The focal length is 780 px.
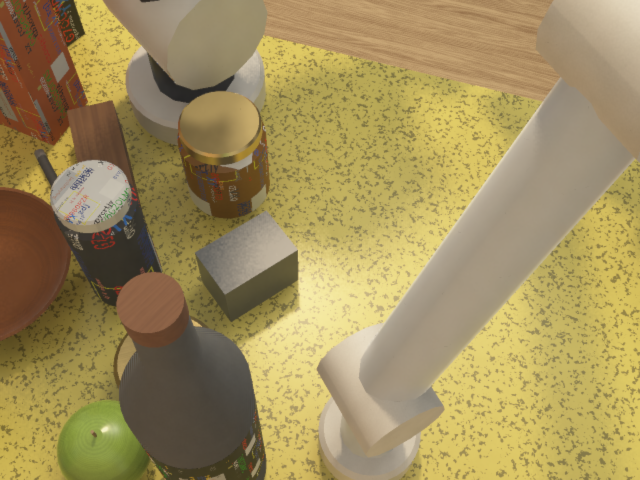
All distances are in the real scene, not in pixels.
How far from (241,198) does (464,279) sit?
13.24 inches

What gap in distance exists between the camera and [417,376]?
0.45 m

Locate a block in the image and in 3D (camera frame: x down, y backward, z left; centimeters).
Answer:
(248, 265), at (2.1, -63.4, 5.8)

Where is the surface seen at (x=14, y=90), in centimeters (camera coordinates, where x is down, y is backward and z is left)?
(-13.4, -69.7, 27.4)

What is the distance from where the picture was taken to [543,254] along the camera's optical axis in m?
0.37

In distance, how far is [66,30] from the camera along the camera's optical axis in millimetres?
805

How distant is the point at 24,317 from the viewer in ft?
2.15

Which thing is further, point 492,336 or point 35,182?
point 35,182

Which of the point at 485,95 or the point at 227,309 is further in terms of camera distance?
the point at 485,95

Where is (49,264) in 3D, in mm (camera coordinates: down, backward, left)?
(22, -682, 237)

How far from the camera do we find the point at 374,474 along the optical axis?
57.2 cm

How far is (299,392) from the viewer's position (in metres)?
0.64

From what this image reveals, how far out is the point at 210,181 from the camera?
0.66 meters

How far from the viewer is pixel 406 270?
2.282ft

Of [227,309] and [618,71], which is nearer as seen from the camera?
[618,71]

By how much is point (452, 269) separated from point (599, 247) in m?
0.37

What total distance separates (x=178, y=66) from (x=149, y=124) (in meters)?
0.11

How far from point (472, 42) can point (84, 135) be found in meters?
1.25
